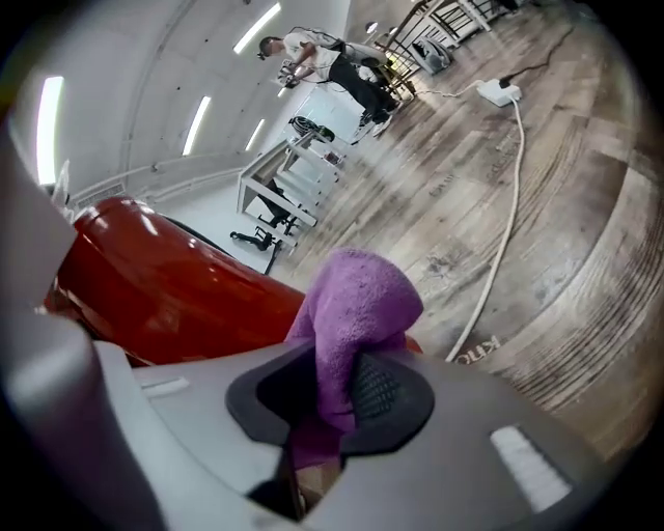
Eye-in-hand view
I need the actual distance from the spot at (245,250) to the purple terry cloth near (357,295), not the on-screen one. Approximately 3640 mm
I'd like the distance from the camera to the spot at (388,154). Approximately 722 mm
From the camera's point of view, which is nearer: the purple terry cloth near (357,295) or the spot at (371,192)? The purple terry cloth near (357,295)
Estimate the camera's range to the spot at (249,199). Approximately 1454 mm
